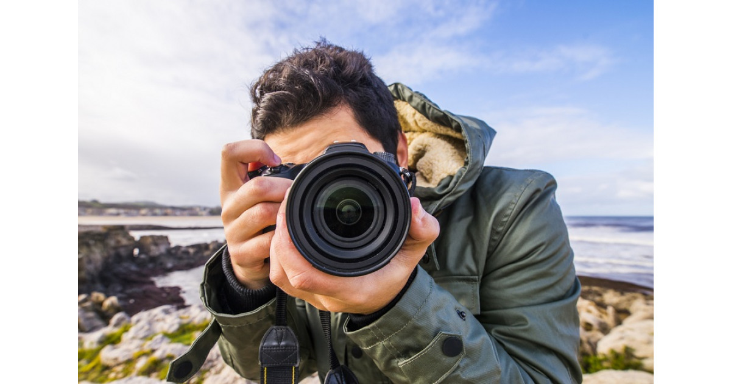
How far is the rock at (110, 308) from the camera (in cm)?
394.4
